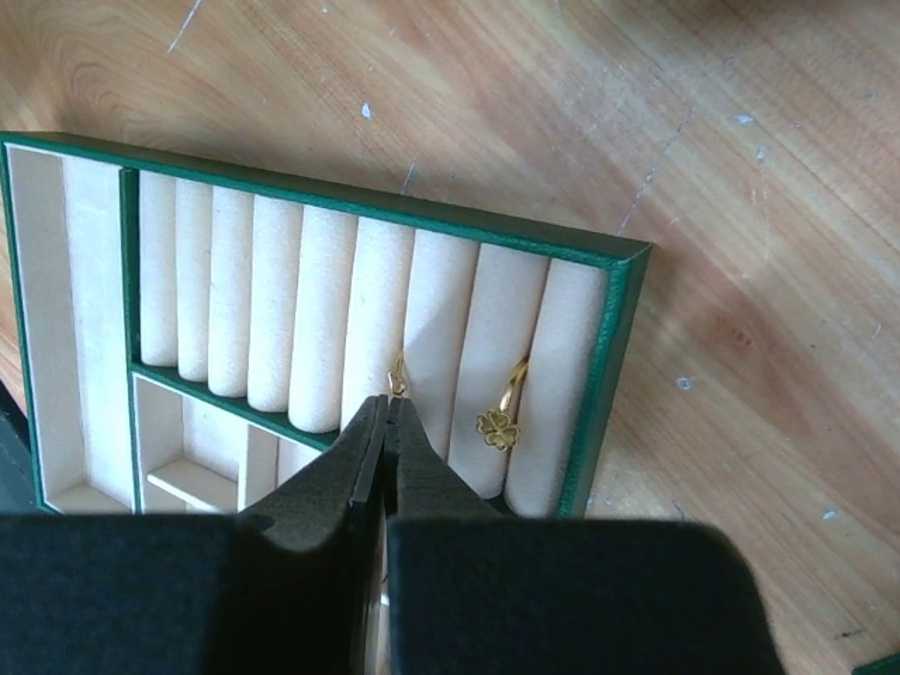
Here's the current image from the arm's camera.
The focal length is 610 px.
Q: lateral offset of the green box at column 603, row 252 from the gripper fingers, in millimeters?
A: 43 right
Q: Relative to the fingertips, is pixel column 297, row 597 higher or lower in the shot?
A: lower
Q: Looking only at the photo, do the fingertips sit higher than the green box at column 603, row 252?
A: no
